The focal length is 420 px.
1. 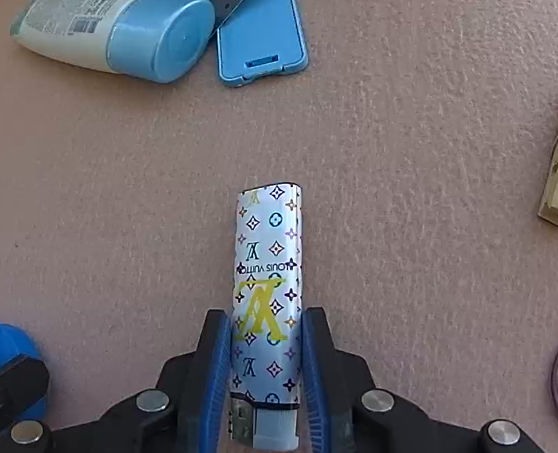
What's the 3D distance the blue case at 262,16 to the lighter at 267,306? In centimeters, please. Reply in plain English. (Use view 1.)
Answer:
Roughly 11.9 centimeters.
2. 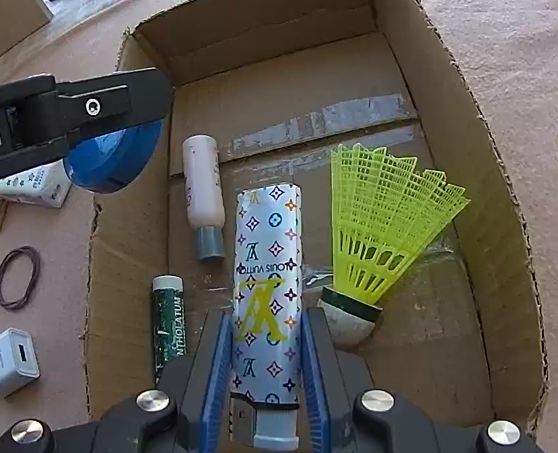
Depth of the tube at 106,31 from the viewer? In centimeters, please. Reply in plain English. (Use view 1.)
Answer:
I'd say 14.7 centimeters.
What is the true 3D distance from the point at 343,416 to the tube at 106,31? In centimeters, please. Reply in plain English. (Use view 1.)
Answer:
Just about 16.1 centimeters.
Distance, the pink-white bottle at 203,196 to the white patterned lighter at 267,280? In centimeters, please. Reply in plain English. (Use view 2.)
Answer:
It comes to 10.7 centimeters.
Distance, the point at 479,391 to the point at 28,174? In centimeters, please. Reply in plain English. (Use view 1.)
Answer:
About 20.6 centimeters.
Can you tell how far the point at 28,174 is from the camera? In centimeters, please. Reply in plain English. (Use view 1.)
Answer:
That's 17.3 centimeters.
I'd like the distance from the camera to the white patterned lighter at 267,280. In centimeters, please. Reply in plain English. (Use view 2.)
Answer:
Somewhere near 11.7 centimeters.
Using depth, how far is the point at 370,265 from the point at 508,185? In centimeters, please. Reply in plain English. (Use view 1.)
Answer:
Just about 5.5 centimeters.
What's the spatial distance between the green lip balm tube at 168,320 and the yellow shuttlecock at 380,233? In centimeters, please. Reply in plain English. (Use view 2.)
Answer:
Close to 10.7 centimeters.
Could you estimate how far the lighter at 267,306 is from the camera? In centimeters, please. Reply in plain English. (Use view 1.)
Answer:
11.5 centimeters from the camera.
